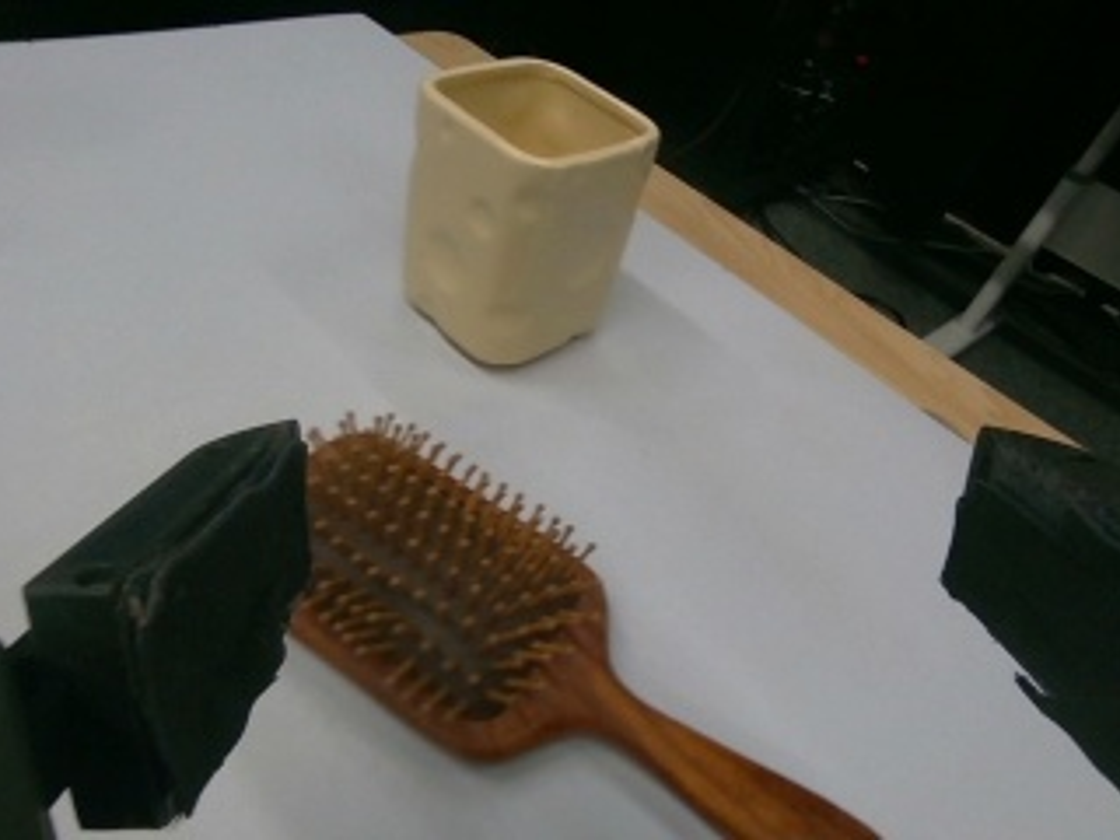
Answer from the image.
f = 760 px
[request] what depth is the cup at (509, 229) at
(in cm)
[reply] 30.0cm
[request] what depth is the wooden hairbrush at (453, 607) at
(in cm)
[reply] 24.0cm
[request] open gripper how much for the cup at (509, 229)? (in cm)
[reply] 9.7cm
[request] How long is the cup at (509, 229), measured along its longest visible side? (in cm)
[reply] 13.7cm
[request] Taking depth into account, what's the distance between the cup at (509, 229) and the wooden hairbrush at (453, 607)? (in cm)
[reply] 14.8cm
